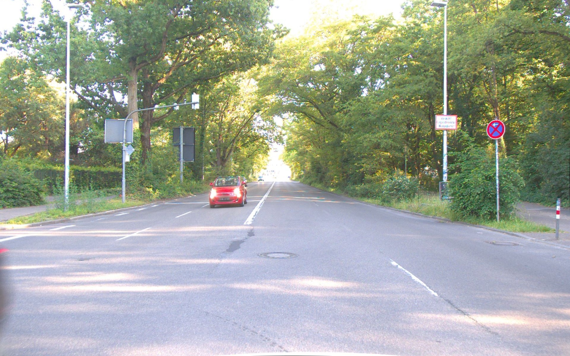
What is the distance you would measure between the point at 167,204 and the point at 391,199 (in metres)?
12.8

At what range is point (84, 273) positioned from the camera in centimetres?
777

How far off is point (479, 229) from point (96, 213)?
1586cm

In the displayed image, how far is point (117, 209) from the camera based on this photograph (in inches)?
930

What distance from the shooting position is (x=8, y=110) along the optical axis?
41.7 metres

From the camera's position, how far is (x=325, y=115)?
45134mm

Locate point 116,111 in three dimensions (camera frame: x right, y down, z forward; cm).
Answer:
(-1192, -420, 3302)

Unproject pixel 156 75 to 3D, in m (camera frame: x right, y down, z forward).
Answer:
(-9.80, -7.00, 35.29)

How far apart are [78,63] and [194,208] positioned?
8.68 meters

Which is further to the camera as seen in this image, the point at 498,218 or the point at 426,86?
the point at 426,86

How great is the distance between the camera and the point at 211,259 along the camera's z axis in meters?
8.65

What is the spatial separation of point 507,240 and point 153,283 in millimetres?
8966

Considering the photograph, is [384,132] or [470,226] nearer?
[470,226]

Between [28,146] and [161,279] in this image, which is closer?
[161,279]

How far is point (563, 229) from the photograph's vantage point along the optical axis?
1362cm

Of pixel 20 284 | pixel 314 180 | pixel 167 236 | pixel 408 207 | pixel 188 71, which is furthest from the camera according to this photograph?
pixel 314 180

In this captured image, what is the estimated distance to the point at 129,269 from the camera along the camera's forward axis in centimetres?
787

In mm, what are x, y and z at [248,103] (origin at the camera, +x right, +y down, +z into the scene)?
(-5653, -9520, 66614)

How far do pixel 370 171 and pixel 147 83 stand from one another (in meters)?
17.4

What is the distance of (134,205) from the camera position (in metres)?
25.9

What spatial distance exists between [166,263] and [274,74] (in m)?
36.8

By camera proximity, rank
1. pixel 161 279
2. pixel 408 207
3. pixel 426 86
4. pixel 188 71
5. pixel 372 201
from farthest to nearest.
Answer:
pixel 188 71, pixel 426 86, pixel 372 201, pixel 408 207, pixel 161 279

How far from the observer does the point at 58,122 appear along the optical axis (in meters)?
45.8
